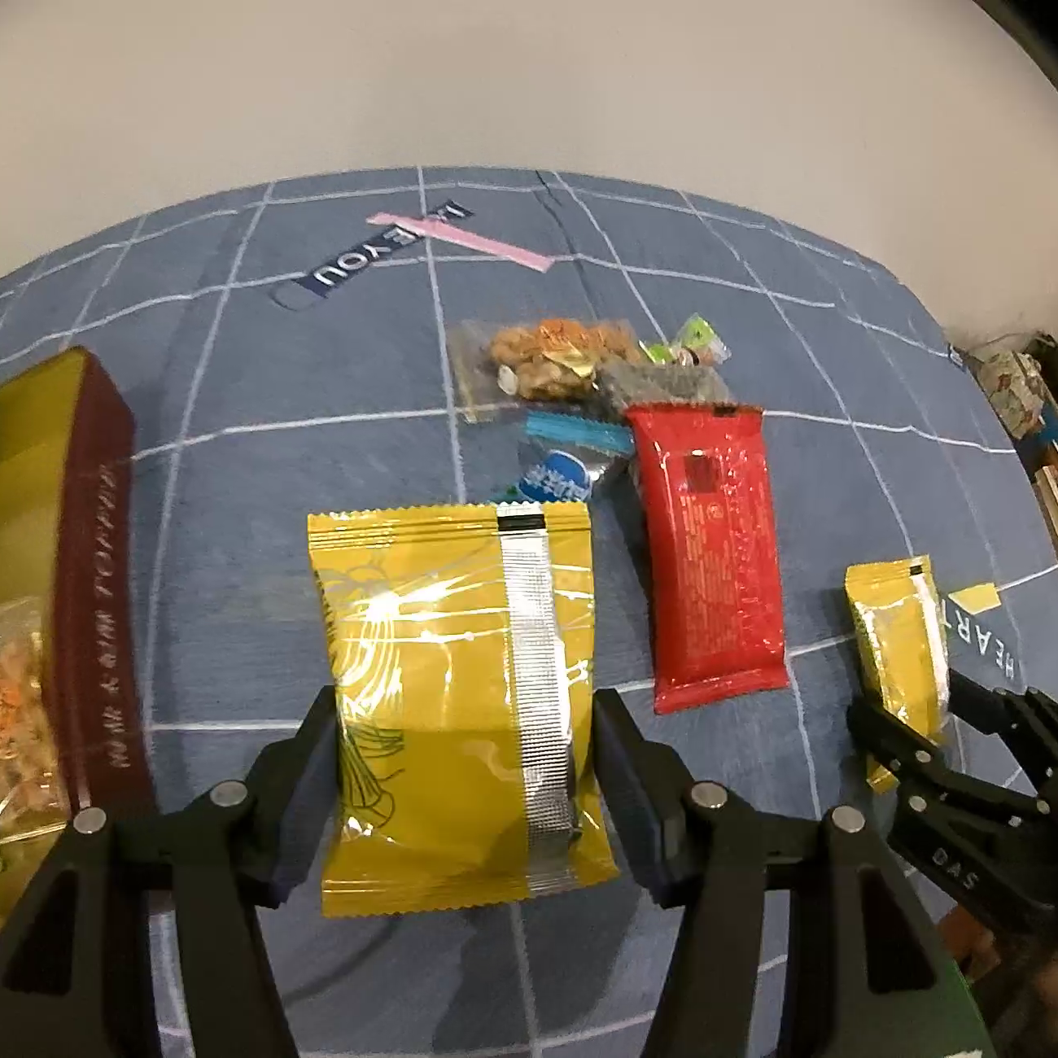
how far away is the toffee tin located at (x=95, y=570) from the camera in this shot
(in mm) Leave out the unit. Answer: 144
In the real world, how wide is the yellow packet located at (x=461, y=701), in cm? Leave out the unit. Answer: 5.4
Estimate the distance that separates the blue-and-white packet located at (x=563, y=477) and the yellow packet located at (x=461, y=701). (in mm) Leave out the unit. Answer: 97
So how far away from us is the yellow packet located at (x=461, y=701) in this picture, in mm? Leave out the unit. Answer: 100
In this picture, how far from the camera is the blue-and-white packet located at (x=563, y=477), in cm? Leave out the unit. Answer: 17.0
